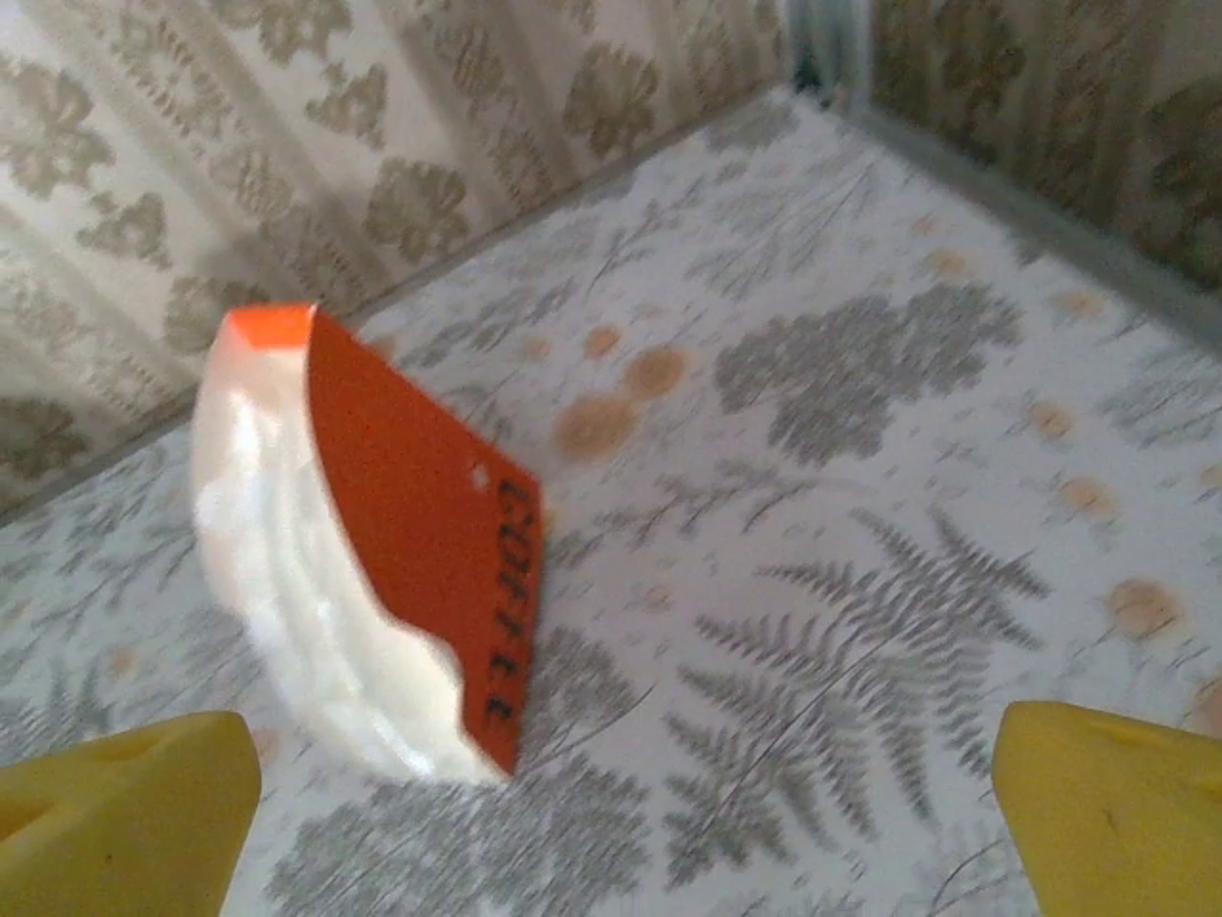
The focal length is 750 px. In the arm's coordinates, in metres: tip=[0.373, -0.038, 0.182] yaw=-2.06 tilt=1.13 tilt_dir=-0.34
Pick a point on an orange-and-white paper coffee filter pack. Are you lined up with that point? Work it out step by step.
Orange-and-white paper coffee filter pack: at (365, 554)
Going straight down, the gripper lands at: (799, 909)
Error right in the picture ≈ -0.098 m
Error up in the picture ≈ 0.084 m
Picture right, in the arm's axes = (cos(yaw), sin(yaw)) = (cos(-2.06), sin(-2.06)) = (-0.470, -0.883)
Picture up, in the arm's axes = (-sin(yaw), cos(yaw)) = (0.883, -0.470)
Move = error right × picture right + error up × picture up = -0.098 × (-0.470, -0.883) + 0.084 × (0.883, -0.470) = (0.120, 0.047) m
Goal = tip + move = (0.373, -0.038) + (0.120, 0.047) = (0.493, 0.009) m
Distance to move = √(0.120² + 0.047²) = 0.129 m
Lined up (within 0.02 m)? 0.129 ≥ 0.02, so no
